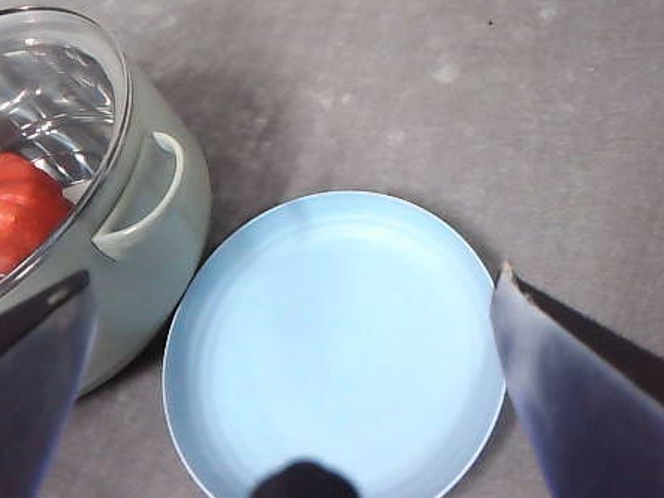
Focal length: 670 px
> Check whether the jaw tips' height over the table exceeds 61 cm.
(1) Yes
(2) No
(2)
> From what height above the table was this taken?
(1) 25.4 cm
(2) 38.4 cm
(2)
